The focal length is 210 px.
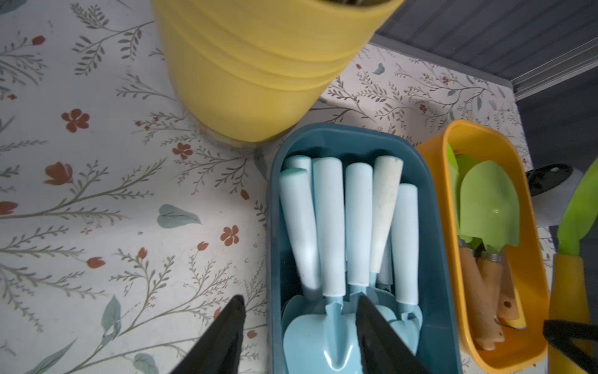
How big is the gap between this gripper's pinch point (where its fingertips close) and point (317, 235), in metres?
0.075

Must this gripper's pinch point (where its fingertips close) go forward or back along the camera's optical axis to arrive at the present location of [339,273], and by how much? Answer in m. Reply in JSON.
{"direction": "forward", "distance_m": 0.061}

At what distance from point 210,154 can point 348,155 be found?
0.436ft

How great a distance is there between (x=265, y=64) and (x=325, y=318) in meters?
0.155

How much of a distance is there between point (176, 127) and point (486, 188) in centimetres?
34.6

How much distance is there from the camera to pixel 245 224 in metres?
0.193

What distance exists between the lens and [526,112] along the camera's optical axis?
19.93 inches

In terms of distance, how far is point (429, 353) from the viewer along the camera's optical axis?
0.196m

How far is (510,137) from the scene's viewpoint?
1.374ft

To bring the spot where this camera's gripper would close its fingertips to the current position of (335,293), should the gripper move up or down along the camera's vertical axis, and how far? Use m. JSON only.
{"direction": "down", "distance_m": 0.022}

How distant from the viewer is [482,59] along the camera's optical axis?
427 mm

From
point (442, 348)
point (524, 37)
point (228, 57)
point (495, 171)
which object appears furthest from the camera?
point (524, 37)

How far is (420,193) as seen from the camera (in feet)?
0.699

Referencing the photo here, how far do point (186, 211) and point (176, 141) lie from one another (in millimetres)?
58

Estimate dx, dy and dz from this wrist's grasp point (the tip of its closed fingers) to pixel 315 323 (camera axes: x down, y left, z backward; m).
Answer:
(0.042, -0.012, -0.056)

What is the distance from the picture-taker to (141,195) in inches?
6.54

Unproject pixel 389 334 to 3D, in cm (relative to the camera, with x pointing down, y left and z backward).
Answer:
(4.6, -3.1, -7.0)

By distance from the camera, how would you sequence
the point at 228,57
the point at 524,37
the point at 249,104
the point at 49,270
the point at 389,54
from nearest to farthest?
the point at 228,57 < the point at 249,104 < the point at 49,270 < the point at 389,54 < the point at 524,37

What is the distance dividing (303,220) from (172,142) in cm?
13.0

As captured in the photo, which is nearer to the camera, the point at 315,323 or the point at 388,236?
the point at 315,323

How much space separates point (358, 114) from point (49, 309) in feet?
1.048

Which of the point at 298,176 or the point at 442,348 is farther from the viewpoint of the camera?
the point at 442,348

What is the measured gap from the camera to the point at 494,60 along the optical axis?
43.6 cm

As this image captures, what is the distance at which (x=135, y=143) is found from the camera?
171mm

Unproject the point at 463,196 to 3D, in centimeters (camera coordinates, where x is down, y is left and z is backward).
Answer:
(1.1, -20.2, -25.6)

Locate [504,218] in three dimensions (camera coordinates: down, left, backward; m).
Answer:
(0.034, -0.241, -0.245)

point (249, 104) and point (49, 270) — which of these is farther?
point (49, 270)
